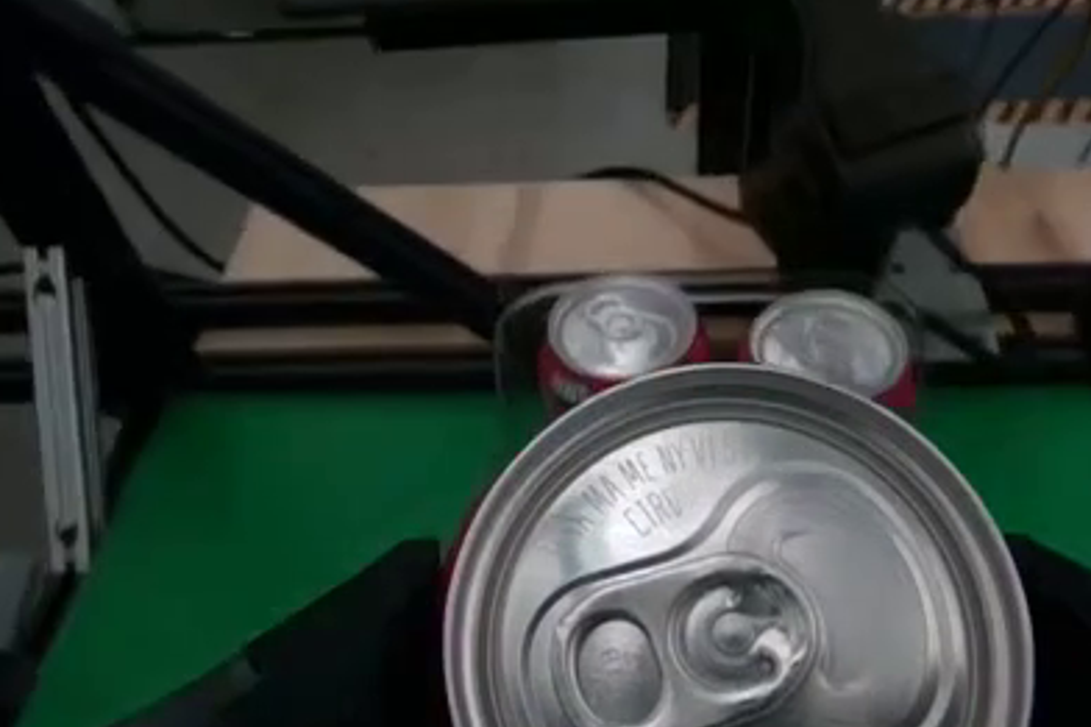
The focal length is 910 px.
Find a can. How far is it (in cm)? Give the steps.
Pixel: (736, 625)
Edges: (443, 642), (1028, 642)
Span in pixels = 1028 - 443 = 585 px
True span ≈ 5.7 cm
Distance = focal length · true span / span in pixels = 910 · 5.7 / 585 = 8.9 cm
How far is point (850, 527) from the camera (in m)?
0.094
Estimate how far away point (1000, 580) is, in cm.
9.1
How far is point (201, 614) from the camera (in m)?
0.428
